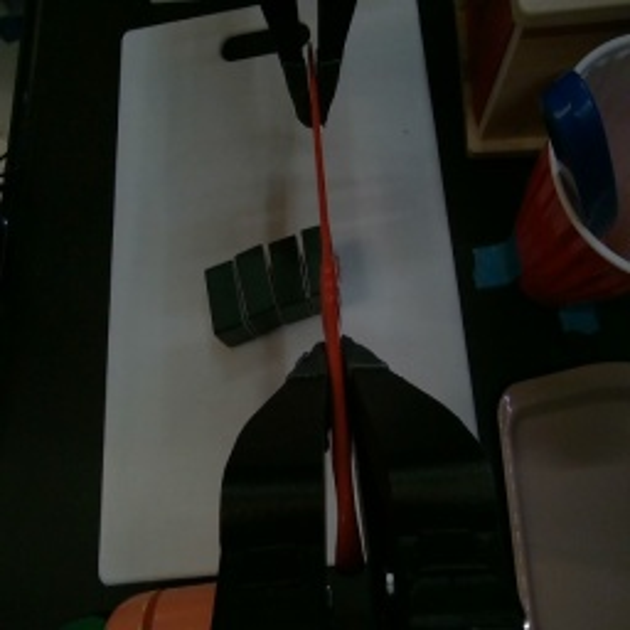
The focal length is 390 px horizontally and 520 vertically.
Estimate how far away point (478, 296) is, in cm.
27.9
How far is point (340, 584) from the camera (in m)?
0.254
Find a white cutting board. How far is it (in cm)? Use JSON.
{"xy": [215, 161], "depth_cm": 32.4}
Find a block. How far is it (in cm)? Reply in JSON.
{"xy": [230, 326], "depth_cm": 26.2}
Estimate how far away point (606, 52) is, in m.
0.191
